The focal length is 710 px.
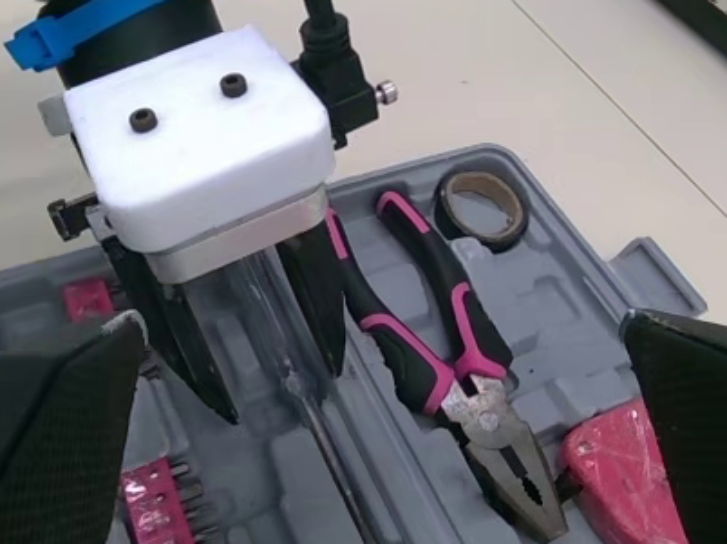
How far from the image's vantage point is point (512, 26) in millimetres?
456

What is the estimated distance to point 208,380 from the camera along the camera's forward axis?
22.8cm

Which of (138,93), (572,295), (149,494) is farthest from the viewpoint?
(572,295)

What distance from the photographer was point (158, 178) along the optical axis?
13.0cm

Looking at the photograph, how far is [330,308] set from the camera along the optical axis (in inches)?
9.22

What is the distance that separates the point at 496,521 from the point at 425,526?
0.025 metres

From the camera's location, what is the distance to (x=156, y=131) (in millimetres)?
139

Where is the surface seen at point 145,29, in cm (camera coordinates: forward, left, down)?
(16.9, 5.3, -5.9)

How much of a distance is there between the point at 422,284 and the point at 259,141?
170mm

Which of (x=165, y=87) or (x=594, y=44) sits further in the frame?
(x=594, y=44)

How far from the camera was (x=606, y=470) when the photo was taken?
24.7 centimetres

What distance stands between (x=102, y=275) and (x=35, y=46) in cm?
11.1

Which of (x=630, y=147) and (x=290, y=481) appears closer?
(x=290, y=481)

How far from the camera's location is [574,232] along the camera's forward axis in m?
0.313

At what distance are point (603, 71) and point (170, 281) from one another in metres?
0.370

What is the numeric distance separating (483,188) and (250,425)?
0.158m

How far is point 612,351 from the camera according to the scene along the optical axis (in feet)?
0.962

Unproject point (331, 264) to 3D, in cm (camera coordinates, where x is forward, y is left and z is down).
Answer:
(23.3, 1.1, -0.2)

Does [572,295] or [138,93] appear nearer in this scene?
[138,93]

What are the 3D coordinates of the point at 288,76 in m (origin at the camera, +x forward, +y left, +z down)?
(0.147, 0.016, -0.041)

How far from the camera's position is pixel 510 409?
25.8 cm

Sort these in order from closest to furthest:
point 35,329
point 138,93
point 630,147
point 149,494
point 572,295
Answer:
point 138,93
point 149,494
point 35,329
point 572,295
point 630,147

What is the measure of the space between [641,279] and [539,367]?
0.239 ft
